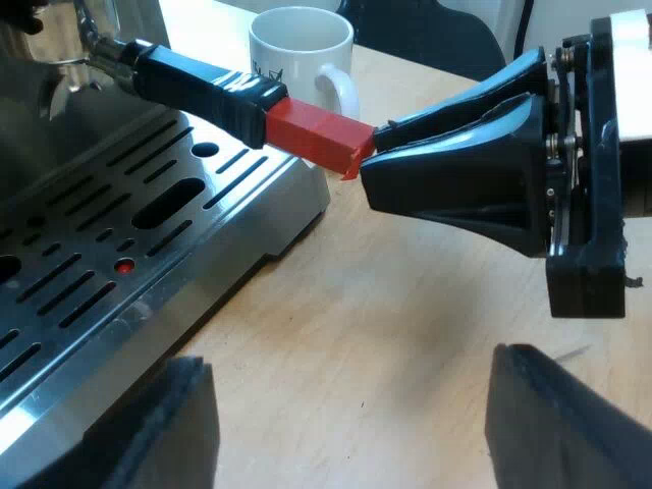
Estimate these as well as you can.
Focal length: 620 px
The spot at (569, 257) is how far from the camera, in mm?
approx. 160 mm

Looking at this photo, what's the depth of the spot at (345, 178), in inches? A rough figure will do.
approx. 10 in

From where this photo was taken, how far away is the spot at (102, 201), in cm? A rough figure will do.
approx. 38 cm

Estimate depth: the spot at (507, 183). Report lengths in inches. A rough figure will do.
approx. 8 in

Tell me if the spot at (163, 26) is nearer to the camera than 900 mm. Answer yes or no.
yes

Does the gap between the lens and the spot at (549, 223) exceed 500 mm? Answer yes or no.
no

